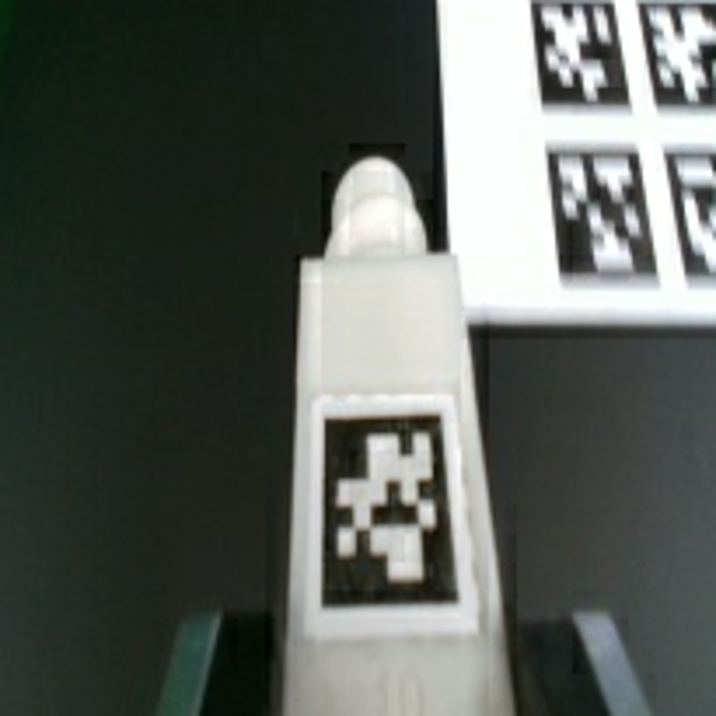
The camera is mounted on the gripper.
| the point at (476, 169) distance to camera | 280 mm |
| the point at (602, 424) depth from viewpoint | 245 mm |
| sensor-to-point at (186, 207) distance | 272 mm |
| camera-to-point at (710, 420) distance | 246 mm |
